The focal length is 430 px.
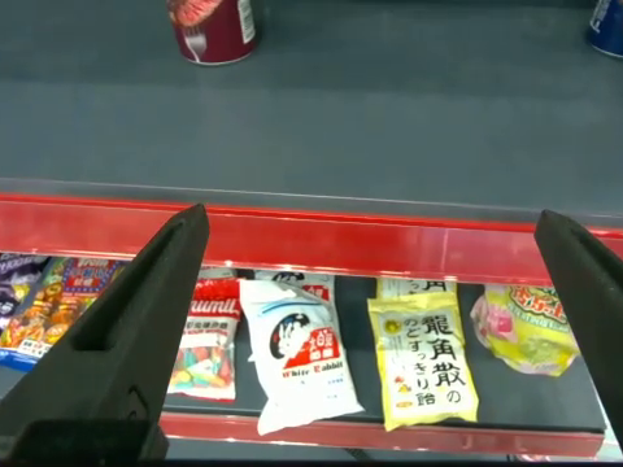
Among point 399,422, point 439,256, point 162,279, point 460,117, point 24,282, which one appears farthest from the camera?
point 24,282

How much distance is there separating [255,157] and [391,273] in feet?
0.333

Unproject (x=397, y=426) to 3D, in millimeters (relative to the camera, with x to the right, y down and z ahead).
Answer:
(99, 221, 475)

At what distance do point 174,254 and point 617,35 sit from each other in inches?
14.17

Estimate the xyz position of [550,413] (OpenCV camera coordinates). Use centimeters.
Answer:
(28.7, 21.5, 48.2)

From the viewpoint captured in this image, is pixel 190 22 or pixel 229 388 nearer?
pixel 190 22

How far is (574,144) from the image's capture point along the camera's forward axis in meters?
0.237

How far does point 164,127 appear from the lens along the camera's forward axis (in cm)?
27.1

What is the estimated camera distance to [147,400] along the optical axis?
88mm

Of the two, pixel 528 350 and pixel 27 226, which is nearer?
pixel 27 226

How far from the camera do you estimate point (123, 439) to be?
0.207 feet

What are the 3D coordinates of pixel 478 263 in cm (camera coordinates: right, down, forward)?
(8.5, 1.6, 21.1)

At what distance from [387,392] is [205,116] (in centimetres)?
37.8

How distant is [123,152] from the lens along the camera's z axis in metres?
0.258

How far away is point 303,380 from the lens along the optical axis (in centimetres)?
49.0

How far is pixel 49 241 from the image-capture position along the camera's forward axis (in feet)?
0.813

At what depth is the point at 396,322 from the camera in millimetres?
543

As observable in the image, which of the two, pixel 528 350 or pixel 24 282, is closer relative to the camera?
pixel 528 350

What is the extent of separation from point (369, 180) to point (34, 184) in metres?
0.182

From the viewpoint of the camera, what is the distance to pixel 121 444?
0.062 meters

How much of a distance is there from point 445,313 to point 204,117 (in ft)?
1.342

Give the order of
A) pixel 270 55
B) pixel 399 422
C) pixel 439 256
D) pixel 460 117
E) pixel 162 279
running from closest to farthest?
1. pixel 162 279
2. pixel 439 256
3. pixel 460 117
4. pixel 270 55
5. pixel 399 422

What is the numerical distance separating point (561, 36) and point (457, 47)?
0.091 m
